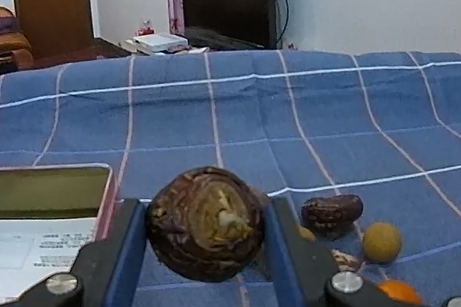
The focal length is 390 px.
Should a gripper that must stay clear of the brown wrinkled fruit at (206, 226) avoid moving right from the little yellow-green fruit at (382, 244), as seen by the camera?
no
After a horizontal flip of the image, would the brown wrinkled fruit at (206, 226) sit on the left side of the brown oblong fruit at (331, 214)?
no
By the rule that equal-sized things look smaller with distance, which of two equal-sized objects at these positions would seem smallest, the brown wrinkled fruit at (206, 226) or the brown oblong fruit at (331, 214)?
the brown oblong fruit
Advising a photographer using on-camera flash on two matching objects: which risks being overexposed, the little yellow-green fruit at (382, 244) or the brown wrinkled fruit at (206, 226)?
the brown wrinkled fruit
